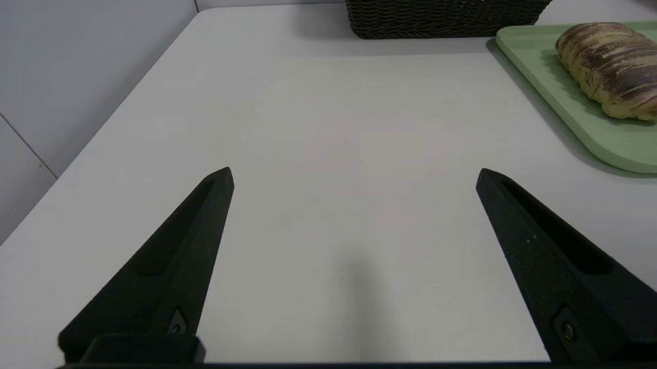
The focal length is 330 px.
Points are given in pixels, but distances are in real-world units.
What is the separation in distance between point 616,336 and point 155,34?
1.704 feet

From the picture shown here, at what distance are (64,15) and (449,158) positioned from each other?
1.165ft

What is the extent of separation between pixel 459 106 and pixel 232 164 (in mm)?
217

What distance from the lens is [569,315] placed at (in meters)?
0.075

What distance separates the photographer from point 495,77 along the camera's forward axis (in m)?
0.352

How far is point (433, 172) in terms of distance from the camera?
0.252m

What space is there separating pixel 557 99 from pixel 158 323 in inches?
13.70

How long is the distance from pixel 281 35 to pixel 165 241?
0.434 metres

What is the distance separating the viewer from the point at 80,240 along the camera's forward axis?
0.219 metres

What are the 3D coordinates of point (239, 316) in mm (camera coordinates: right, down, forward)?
(-48, 70, 178)

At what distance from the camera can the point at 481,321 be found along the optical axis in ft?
0.562

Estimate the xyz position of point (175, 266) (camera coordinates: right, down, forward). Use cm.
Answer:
(-3.5, 1.8, 7.6)

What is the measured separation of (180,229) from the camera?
0.289ft

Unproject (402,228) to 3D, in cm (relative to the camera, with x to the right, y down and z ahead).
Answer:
(4.8, 2.7, 21.5)

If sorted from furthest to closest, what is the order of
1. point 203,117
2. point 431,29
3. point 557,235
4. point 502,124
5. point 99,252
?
point 431,29, point 203,117, point 502,124, point 99,252, point 557,235

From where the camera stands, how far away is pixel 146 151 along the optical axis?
0.283 metres

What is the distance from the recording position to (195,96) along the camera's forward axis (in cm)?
34.6

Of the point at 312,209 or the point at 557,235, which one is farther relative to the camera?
the point at 312,209

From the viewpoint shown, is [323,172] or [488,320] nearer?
[488,320]

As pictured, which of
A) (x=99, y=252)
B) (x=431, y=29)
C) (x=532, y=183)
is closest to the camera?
(x=99, y=252)

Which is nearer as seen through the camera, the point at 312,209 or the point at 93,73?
the point at 312,209

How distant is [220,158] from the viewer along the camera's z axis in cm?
27.4
